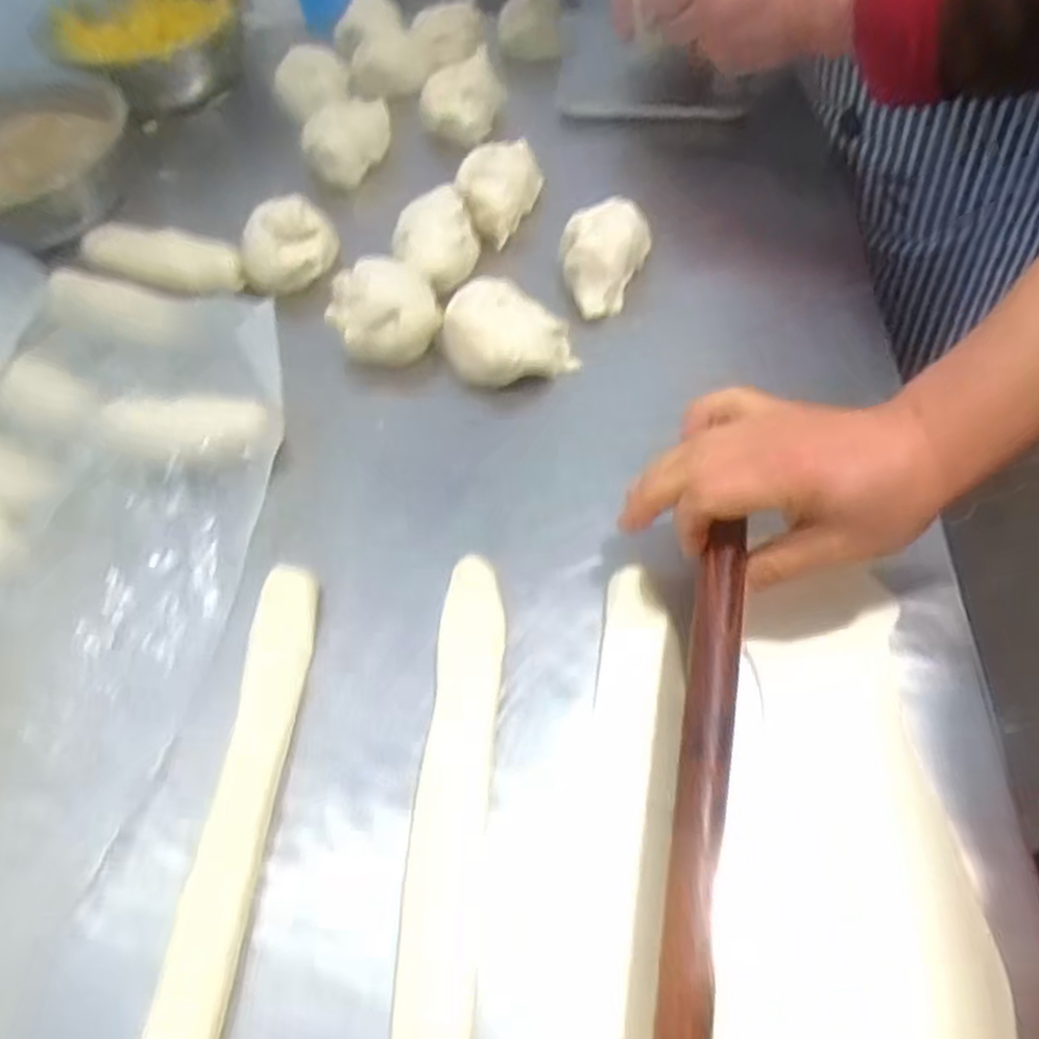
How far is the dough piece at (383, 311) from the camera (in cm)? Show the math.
Edge pixels: (325, 311), (441, 311)
Actual size ≈ 8.2 cm
Size in pixels = 441 - 325 = 116 px
Focal length ≈ 820 px
Distance from the camera = focal length * actual size / size in pixels = 820 * 8.2 / 116 = 58.0 cm
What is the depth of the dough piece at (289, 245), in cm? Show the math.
Edge pixels: (291, 194), (291, 294)
Actual size ≈ 7.6 cm
Size in pixels = 294 - 194 = 100 px
Distance from the camera = focal length * actual size / size in pixels = 820 * 7.6 / 100 = 62.3 cm
